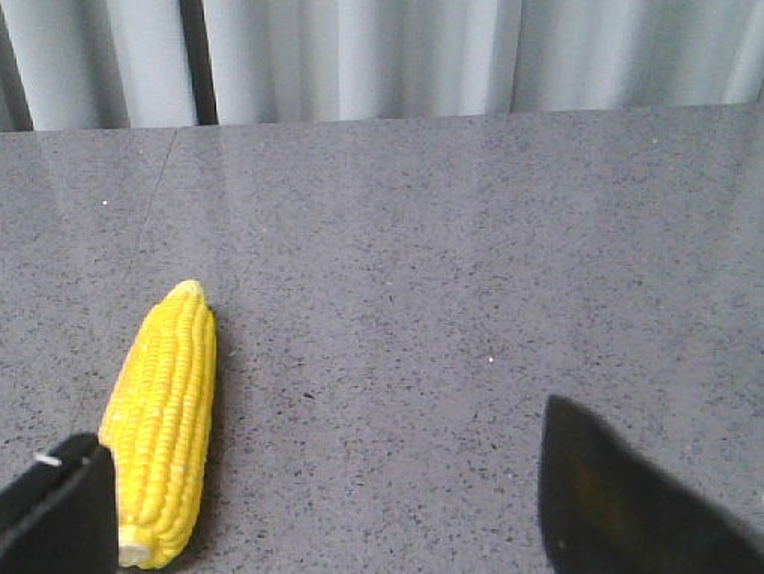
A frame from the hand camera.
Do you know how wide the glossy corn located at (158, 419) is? I'd estimate 47 mm.
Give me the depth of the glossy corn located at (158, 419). 329 mm, roughly.
